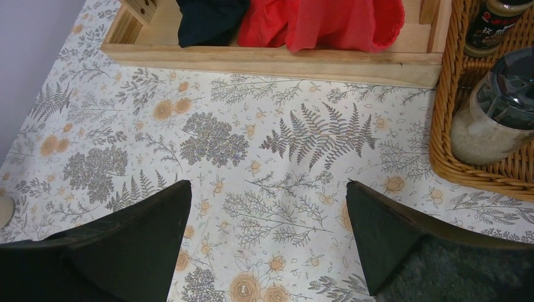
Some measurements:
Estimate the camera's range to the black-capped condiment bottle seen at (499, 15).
27.2 cm
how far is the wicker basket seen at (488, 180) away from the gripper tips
22.2 cm
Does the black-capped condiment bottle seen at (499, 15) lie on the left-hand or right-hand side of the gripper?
right
